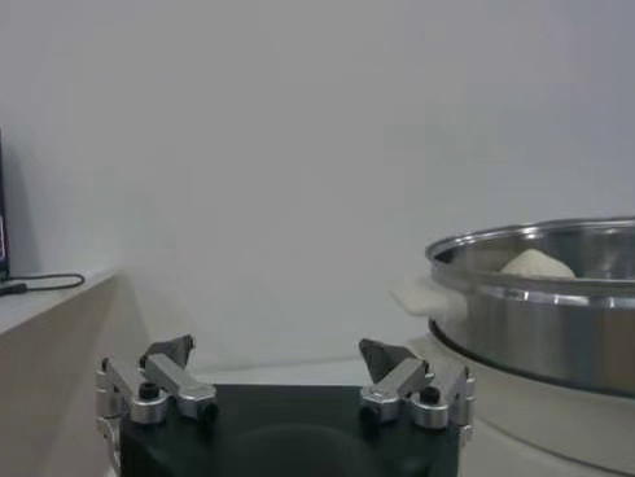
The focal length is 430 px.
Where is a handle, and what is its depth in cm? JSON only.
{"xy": [428, 300], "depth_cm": 35.9}
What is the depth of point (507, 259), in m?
0.477
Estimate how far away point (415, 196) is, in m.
0.671
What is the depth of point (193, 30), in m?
0.687
